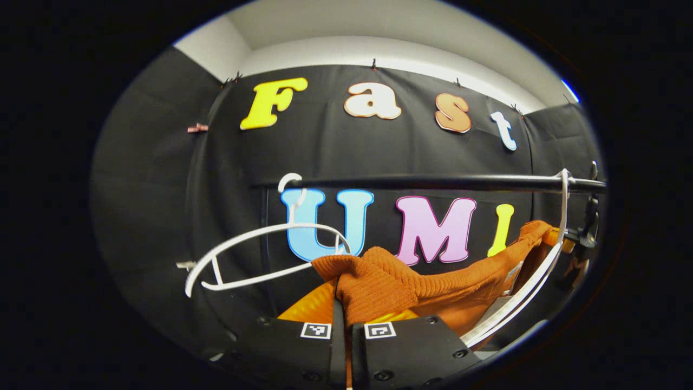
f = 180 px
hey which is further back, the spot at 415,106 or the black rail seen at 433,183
the spot at 415,106
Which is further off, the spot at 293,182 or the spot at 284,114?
the spot at 284,114
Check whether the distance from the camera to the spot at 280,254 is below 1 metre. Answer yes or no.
yes
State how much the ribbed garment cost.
I can't tell what the garment cost from a photo.
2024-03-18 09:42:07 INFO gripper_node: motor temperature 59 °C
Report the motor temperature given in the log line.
59 °C
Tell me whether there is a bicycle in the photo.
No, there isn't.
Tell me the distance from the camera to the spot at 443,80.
~0.61 metres
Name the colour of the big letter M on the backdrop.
Pinkish purple
